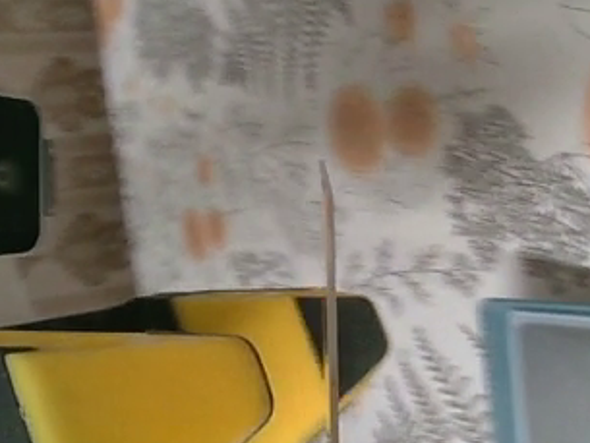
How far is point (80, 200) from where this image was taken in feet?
2.296

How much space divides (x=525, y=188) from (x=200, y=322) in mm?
123

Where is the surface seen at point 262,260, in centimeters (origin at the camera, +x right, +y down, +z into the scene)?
(-1.9, 2.3, 44.1)

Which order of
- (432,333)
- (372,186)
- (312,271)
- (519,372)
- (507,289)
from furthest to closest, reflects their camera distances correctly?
(312,271) > (372,186) > (432,333) > (507,289) > (519,372)

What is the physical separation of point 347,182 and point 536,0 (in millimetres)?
134

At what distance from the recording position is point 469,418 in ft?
0.983

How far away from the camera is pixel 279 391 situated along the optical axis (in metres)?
0.195

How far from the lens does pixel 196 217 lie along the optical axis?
519 mm

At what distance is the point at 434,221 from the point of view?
0.301 m

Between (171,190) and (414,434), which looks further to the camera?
(171,190)

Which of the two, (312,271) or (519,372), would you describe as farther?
(312,271)

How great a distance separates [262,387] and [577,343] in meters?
0.132

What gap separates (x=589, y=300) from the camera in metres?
0.239

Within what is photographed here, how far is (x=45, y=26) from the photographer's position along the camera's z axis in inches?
27.08

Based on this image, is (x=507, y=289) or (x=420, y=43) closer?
(x=507, y=289)

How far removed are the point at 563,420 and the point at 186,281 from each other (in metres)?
0.359

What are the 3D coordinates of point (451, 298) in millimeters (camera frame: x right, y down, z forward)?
(62, 31, 298)

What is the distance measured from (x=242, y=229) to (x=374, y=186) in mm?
144

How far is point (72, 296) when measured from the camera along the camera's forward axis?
696mm

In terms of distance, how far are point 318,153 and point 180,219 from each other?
20.1 cm

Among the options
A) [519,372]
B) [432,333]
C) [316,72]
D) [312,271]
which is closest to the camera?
[519,372]

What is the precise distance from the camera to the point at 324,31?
0.350 meters

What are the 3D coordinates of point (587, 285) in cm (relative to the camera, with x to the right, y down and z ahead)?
(9.4, 2.1, 23.9)
